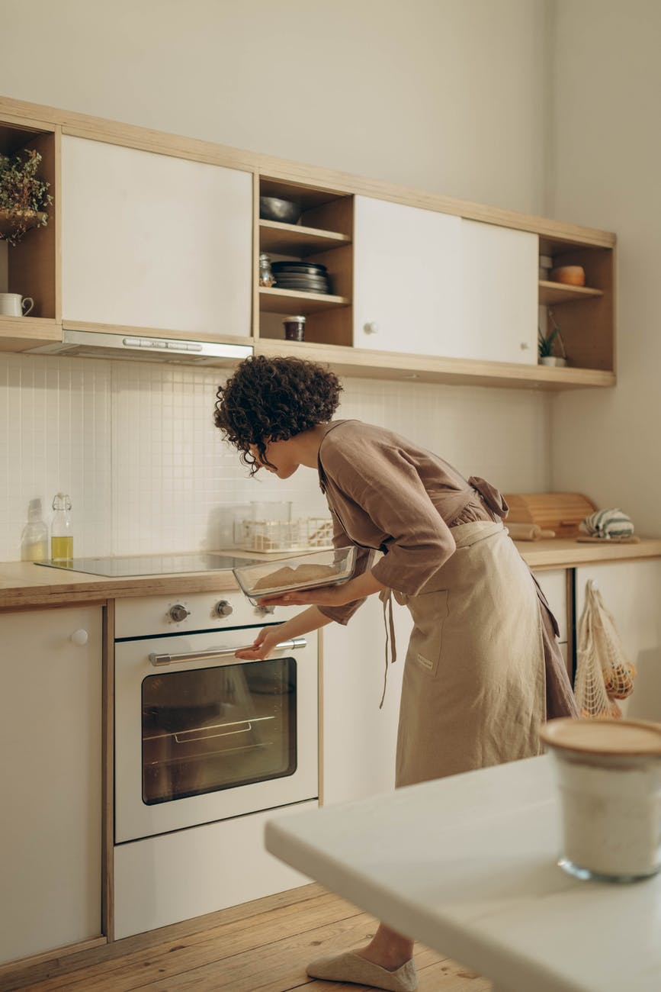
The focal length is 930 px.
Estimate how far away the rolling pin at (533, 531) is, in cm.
347.9
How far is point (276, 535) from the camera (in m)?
3.049
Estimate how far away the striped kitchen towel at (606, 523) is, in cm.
351.6
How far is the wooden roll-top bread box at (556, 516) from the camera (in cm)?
372.9
